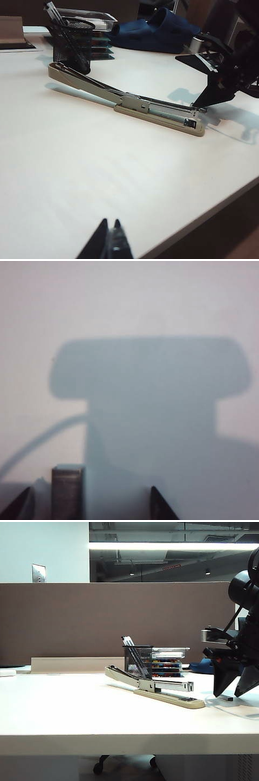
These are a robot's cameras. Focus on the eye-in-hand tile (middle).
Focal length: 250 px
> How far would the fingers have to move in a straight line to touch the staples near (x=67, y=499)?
9 mm
